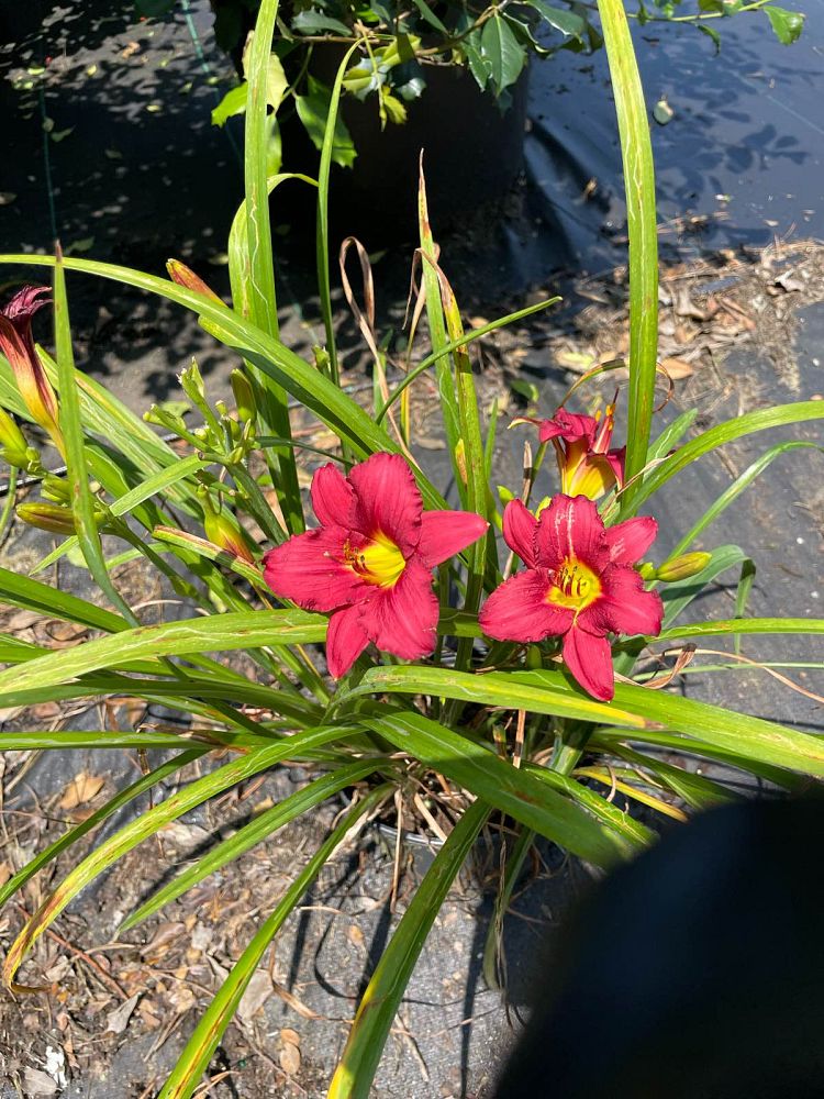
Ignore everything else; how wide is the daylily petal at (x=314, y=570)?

Edge to edge, the daylily petal at (x=314, y=570) spans 4.2 cm.

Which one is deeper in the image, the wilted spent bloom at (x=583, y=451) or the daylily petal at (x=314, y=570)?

Checking the daylily petal at (x=314, y=570) against the wilted spent bloom at (x=583, y=451), the farther from the camera turns out to be the wilted spent bloom.

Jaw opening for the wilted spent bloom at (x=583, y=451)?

The wilted spent bloom at (x=583, y=451) is approximately 5.3 cm in width.

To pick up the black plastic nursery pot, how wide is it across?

Side to side, the width of the black plastic nursery pot is about 25.9 cm.

